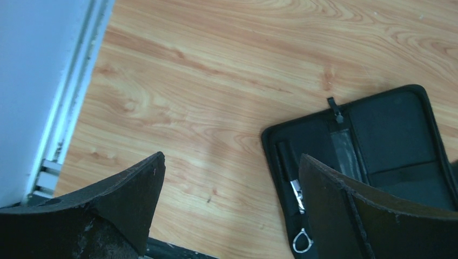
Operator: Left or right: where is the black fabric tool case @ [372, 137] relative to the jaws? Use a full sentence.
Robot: To reach the black fabric tool case @ [372, 137], the hand has to go right.
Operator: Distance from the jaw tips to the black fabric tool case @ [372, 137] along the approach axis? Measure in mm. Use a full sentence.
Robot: The fingertips would draw level with the black fabric tool case @ [372, 137] after a forward move of 106 mm.
